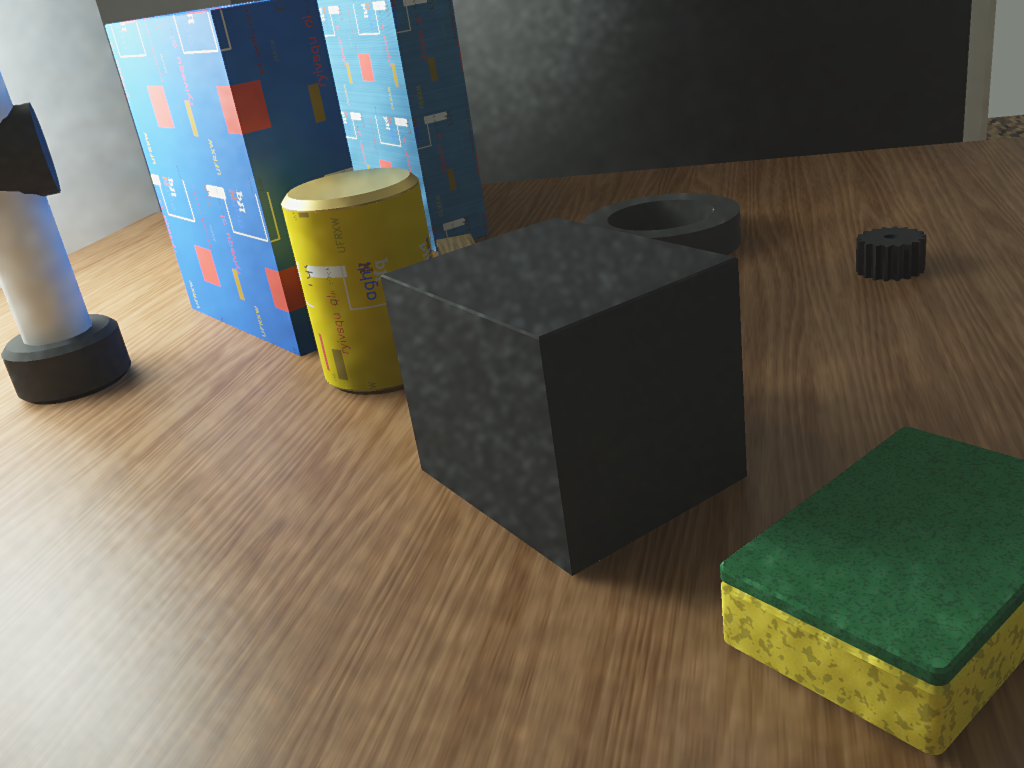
**Question:** What depth would a depth sensor at the camera report for the sponge at (892, 587)?
**Answer:** 0.262 meters.

**Question:** What depth would a depth sensor at the camera report for the gear at (891, 253)?
**Answer:** 0.546 meters.

**Question:** What depth would a depth sensor at the camera report for the box at (574, 381)?
**Answer:** 0.311 meters.

